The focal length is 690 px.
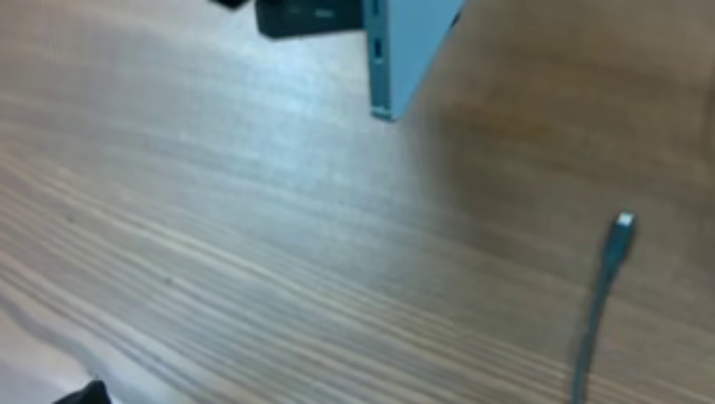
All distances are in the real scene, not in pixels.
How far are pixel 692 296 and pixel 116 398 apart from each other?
0.395 meters

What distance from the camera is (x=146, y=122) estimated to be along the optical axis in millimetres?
552

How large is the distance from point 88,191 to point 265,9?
0.332 meters

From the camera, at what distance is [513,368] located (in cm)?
41.7

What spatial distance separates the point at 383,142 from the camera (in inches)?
18.70

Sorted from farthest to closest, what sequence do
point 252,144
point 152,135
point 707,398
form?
point 152,135 → point 252,144 → point 707,398

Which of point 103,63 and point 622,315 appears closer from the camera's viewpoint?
point 622,315

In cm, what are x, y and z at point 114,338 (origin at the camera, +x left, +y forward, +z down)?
(17.2, 52.7, 9.7)

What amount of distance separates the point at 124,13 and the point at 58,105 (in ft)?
0.299

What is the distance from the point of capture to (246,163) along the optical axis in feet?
1.679

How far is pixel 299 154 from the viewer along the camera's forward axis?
0.497 meters

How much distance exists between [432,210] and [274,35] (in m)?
0.198

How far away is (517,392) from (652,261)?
112 mm

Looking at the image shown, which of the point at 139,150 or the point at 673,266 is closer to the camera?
the point at 673,266

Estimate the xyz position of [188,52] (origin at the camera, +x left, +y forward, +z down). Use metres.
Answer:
(0.128, 0.549, -0.116)

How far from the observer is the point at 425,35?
0.746ft

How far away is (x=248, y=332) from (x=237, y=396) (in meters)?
0.042

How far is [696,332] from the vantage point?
381 millimetres

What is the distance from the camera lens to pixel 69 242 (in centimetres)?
55.7

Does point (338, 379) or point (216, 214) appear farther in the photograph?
point (216, 214)

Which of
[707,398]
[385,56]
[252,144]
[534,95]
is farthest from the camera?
[252,144]

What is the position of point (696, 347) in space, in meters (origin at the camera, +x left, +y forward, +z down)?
(-0.195, 0.379, 0.084)

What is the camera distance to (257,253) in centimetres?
49.5
